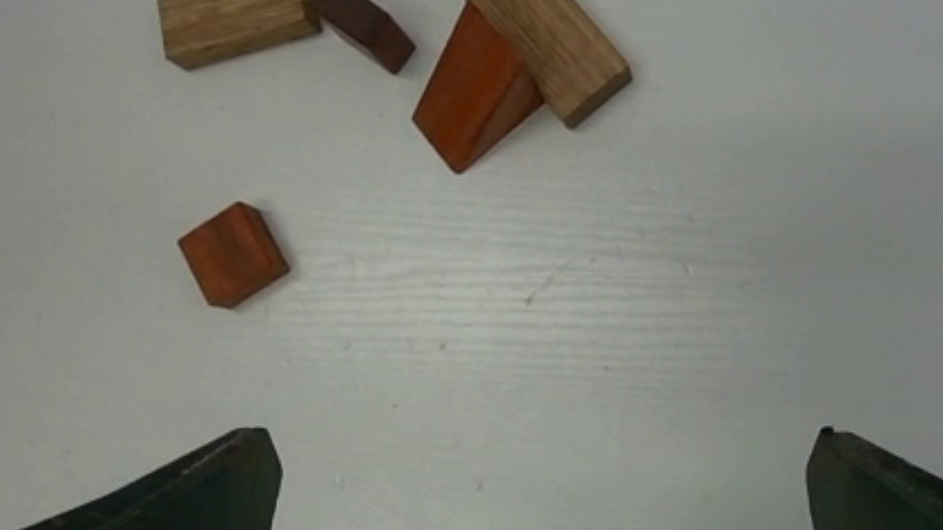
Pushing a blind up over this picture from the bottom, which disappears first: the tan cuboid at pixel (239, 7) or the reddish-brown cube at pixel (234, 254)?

the reddish-brown cube

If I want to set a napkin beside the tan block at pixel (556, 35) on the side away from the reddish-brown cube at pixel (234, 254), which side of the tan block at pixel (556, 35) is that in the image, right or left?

right

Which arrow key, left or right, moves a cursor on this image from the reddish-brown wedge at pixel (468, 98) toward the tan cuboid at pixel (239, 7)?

left

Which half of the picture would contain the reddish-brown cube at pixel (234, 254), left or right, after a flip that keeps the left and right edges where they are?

left

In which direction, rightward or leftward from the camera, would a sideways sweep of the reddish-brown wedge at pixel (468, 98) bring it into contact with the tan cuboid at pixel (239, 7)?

leftward

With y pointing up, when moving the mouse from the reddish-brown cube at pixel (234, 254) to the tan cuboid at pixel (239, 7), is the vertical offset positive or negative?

positive

